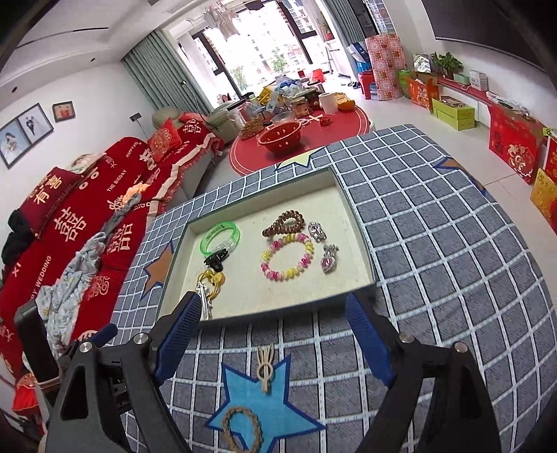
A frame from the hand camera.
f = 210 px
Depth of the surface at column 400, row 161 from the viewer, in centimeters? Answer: 30.6 cm
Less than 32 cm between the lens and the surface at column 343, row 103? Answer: No
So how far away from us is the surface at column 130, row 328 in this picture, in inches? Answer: 13.1 in
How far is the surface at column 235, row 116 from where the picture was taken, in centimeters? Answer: 111.5 cm
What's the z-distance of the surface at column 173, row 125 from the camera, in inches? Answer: 77.5 in
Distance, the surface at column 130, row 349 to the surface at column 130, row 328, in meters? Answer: 0.380 m
